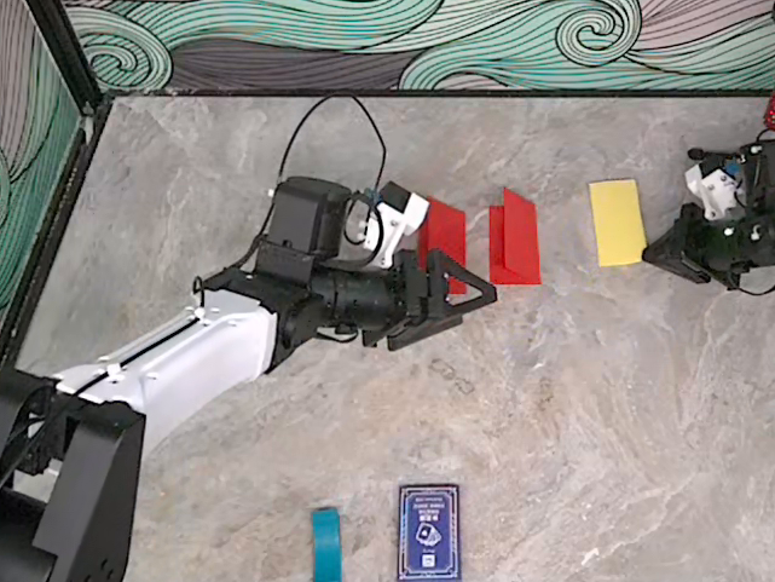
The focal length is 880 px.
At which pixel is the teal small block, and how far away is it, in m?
(325, 524), 0.850 m
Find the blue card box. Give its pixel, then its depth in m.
(428, 518), 0.847 m
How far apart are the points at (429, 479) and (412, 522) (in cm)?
5.7
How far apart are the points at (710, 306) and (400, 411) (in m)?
0.38
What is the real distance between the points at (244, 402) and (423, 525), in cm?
24.0
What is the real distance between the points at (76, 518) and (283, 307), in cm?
23.0
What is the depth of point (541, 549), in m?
0.85
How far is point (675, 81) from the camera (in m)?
1.26
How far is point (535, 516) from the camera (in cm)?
86.5
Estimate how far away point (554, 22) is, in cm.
119.7
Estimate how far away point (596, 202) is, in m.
1.11
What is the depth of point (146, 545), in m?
0.85
